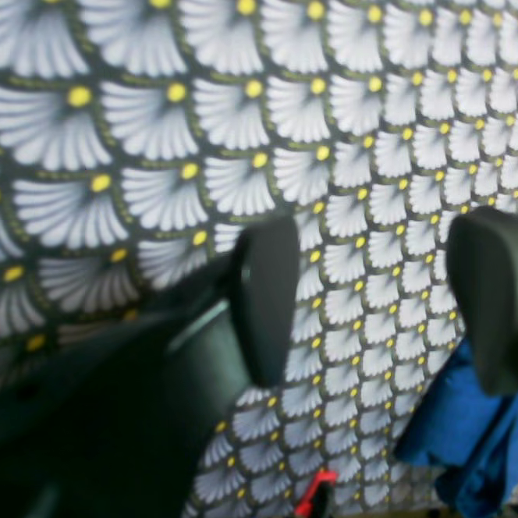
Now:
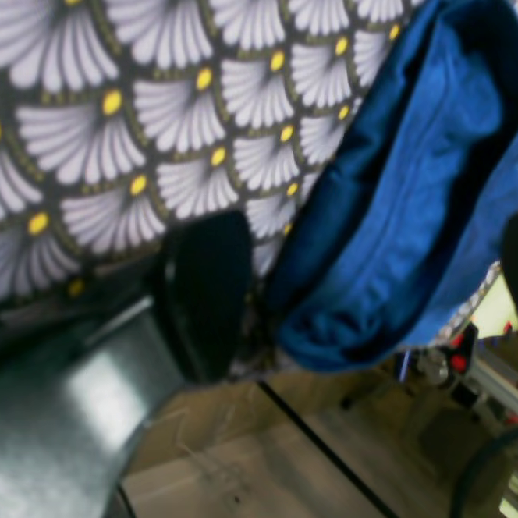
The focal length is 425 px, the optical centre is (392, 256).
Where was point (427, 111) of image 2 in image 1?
hidden
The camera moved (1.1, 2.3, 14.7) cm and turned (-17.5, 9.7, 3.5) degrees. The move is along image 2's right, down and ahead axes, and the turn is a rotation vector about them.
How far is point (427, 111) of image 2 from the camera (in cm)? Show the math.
Match in image 1: hidden, so can't triangulate
Estimated depth ~ 19.0 cm
